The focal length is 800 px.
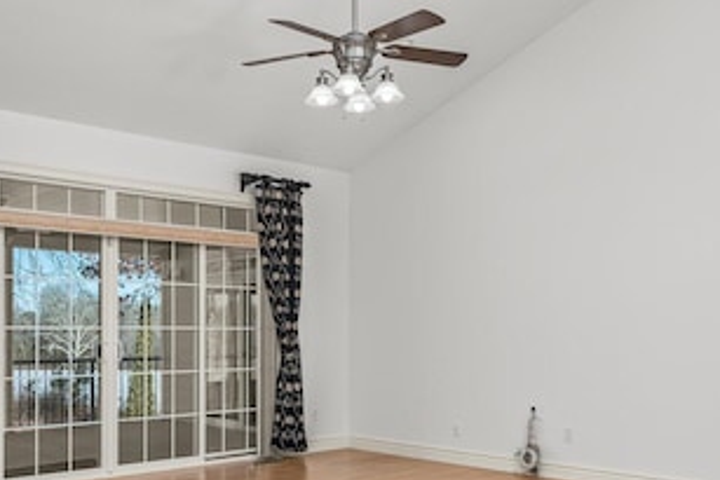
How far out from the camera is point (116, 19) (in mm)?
5437

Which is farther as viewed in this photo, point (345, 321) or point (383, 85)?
point (345, 321)

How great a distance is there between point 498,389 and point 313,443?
80.4 inches

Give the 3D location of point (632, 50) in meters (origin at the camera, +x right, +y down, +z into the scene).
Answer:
(2.07, -1.44, 6.55)

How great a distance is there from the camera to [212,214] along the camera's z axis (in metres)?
7.33

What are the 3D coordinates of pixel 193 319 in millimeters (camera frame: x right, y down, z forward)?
(-1525, 729, 7116)

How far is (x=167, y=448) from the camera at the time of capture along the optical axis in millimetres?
6826

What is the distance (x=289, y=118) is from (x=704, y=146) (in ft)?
10.9

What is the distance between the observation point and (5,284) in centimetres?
589

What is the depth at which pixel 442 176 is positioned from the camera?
7676 millimetres

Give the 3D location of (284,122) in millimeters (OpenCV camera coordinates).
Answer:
(-694, -1047, 7277)

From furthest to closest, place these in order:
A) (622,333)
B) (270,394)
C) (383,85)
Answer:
1. (270,394)
2. (622,333)
3. (383,85)

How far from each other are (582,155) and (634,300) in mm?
1259

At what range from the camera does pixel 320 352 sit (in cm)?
808

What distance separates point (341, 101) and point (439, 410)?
12.8 feet

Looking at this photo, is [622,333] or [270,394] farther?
[270,394]

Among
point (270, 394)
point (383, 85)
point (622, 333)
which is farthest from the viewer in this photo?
point (270, 394)

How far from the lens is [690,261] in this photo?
19.9 ft

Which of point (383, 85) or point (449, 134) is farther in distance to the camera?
point (449, 134)

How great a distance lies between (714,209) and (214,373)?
169 inches

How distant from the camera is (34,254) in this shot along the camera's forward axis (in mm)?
6088

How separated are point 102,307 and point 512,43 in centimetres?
412

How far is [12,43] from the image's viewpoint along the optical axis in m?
5.33
